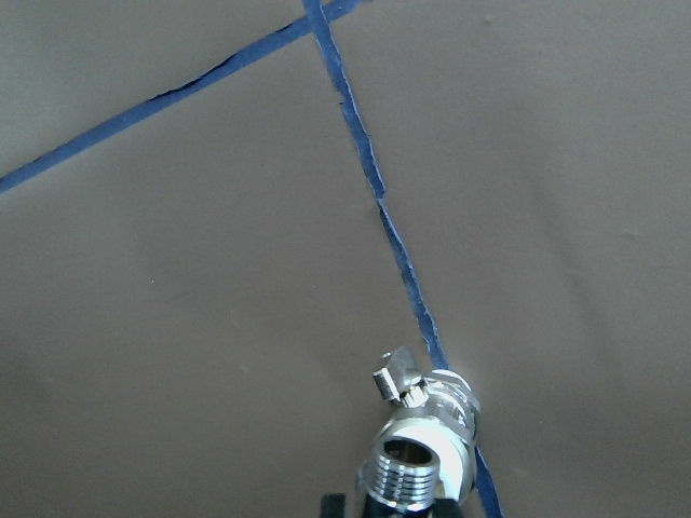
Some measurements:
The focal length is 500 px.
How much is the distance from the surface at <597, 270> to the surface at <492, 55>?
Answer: 11.8 centimeters
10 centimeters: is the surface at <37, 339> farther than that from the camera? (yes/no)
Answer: Yes
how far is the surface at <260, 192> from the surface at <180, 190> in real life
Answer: 5.3 centimeters
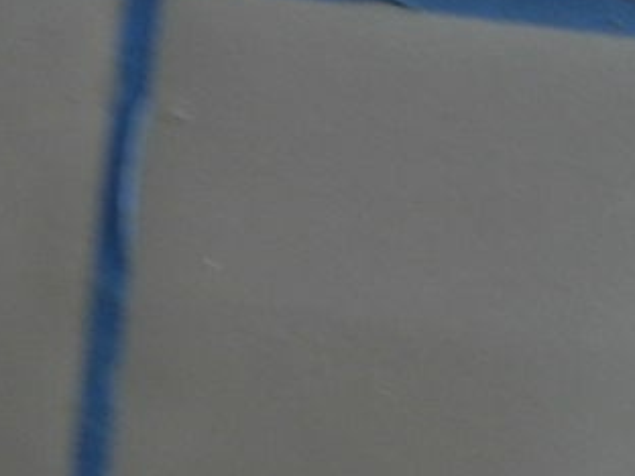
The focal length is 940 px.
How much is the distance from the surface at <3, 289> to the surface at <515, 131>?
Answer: 13.0 centimeters
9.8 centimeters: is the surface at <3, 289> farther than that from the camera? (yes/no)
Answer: Yes
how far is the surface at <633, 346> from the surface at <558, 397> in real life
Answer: 2.2 centimeters
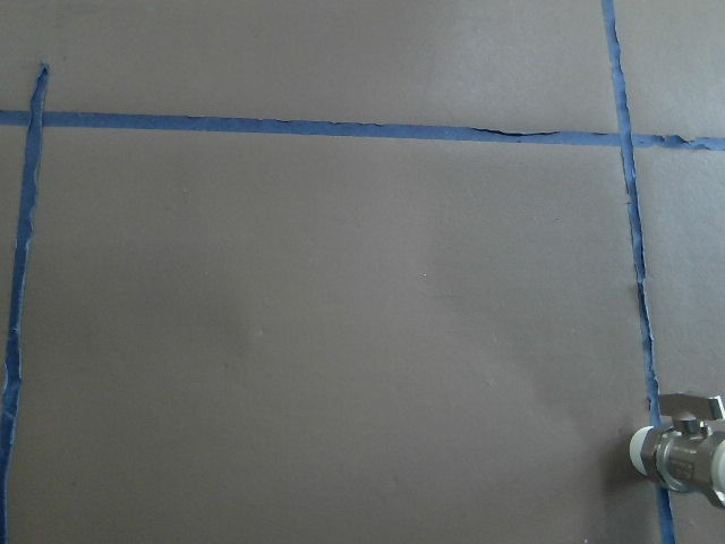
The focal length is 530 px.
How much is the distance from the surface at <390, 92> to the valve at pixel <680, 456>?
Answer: 28.8 centimeters
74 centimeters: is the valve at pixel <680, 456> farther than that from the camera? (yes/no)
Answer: No
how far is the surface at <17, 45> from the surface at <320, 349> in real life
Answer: 27.7 centimeters
